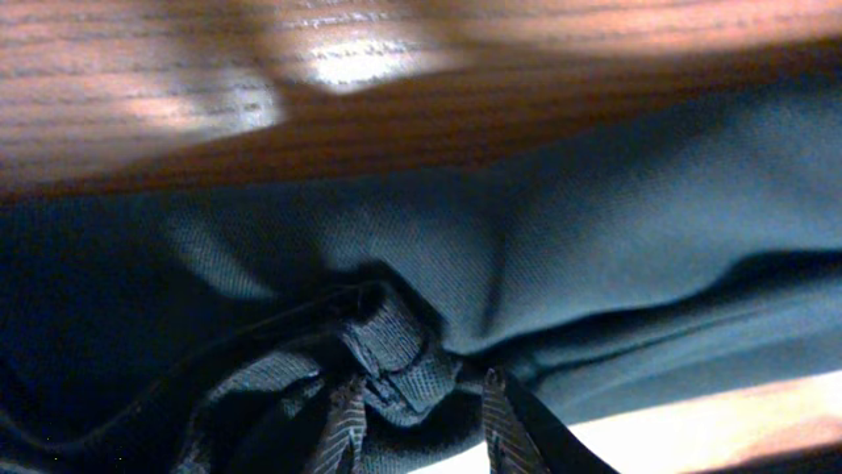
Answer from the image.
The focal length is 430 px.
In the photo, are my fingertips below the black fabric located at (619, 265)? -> yes
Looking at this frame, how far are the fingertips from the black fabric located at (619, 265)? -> 6.2 cm
